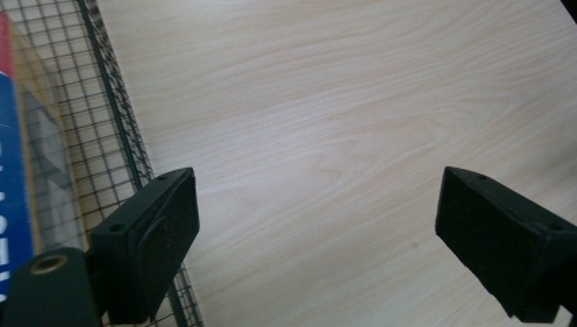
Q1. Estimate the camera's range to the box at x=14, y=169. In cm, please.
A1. 13.3 centimeters.

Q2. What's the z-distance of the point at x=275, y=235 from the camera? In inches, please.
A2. 9.5 inches.

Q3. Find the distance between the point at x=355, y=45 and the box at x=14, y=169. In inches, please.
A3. 11.6 inches.

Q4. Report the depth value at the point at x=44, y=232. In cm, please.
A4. 13.5 centimeters.

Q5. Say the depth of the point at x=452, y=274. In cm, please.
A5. 26.7 centimeters.

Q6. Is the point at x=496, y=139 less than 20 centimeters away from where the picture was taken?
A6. No.

